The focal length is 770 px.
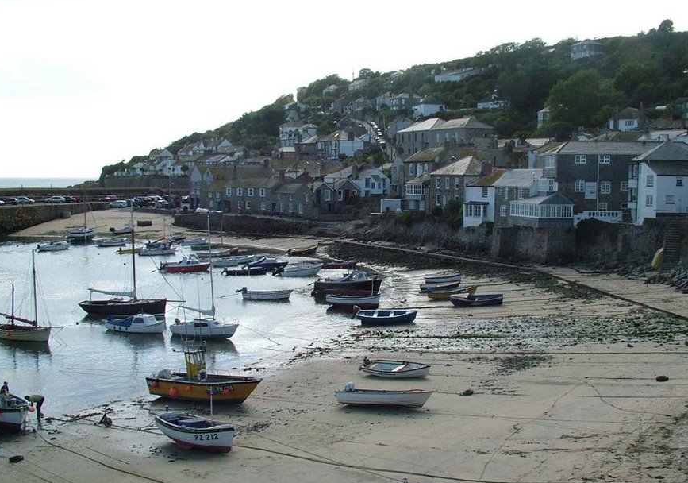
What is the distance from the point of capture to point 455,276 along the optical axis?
50419mm

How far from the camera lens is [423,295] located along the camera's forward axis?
1875 inches

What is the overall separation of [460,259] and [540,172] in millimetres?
8884

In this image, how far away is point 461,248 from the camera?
201ft

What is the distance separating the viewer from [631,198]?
5273cm

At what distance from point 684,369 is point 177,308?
3051 centimetres

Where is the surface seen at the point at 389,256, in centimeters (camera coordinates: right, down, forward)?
(371, 121, 6321)

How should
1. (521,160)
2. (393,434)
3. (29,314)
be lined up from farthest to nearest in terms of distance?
(521,160)
(29,314)
(393,434)

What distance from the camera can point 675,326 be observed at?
1327 inches

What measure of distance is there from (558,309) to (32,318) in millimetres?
30066

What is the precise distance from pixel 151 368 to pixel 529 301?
2046 cm

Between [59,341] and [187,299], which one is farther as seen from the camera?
[187,299]

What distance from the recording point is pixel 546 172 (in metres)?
56.1

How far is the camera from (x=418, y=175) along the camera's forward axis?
78.0 m

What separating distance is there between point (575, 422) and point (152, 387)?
15.0 metres

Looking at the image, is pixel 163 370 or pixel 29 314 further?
pixel 29 314

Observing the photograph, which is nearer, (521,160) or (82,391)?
(82,391)

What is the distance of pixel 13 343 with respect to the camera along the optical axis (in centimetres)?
3932

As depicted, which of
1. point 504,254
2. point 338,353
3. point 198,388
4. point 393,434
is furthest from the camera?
point 504,254

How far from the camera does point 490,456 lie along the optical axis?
66.6ft

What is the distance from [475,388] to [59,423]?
47.4 feet

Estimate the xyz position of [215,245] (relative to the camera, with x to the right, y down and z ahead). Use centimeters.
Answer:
(-1306, 37, 7828)

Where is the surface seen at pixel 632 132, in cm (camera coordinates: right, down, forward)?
(2512, -949, 6694)
